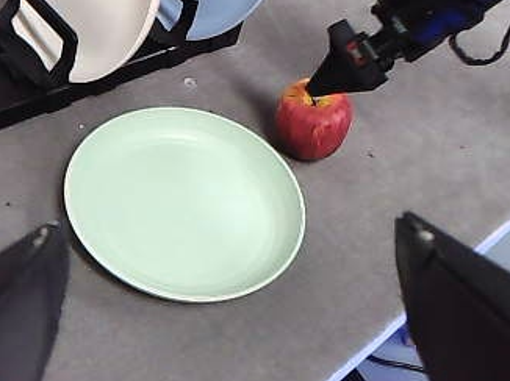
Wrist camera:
Is the green plate more than 0.084 metres in width?
Answer:
yes
